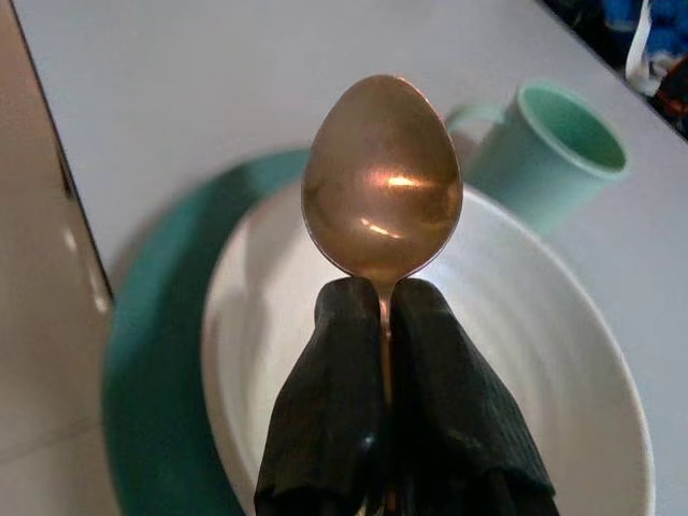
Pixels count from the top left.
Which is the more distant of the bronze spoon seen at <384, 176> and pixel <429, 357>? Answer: The bronze spoon seen at <384, 176>.
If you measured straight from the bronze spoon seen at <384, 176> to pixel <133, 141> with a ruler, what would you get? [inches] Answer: 6.2 in.
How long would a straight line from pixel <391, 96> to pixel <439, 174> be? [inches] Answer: 1.1 in.
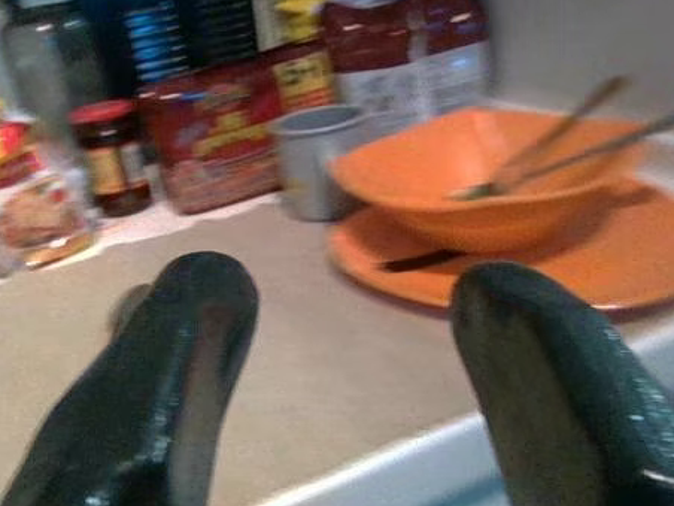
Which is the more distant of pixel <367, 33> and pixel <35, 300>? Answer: Pixel <367, 33>.
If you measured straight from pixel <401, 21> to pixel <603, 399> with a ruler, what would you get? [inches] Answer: 21.5 in.
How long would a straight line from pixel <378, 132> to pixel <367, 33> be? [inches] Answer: 3.6 in.
